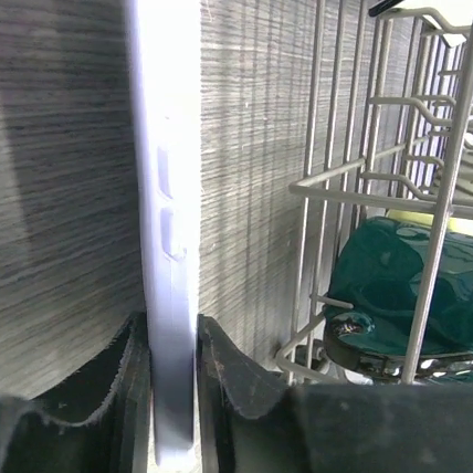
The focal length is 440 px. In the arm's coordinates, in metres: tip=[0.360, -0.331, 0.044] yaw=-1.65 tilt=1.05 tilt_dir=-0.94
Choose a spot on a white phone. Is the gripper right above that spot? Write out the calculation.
White phone: pixel (164, 27)
Where the gripper would land: (114, 303)
Offset right in the picture: about -0.039 m (measured in the arm's xy plane; from this camera angle, the point appears right of the landing spot)
Offset up in the picture: about 0.080 m
Picture right, in the arm's axes = (cos(yaw), sin(yaw)) = (cos(-1.65), sin(-1.65)) = (-0.079, -0.997)
Picture up, in the arm's axes = (-sin(yaw), cos(yaw)) = (0.997, -0.079)
Move = offset right * picture right + offset up * picture up = -0.039 * (-0.079, -0.997) + 0.080 * (0.997, -0.079) = (0.083, 0.033) m
New position = tip + move = (0.360, -0.331) + (0.083, 0.033) = (0.443, -0.298) m
Distance to move = sqrt(0.083^2 + 0.033^2) = 0.089 m
Lined up (within 0.02 m)? 0.089 >= 0.02, so no
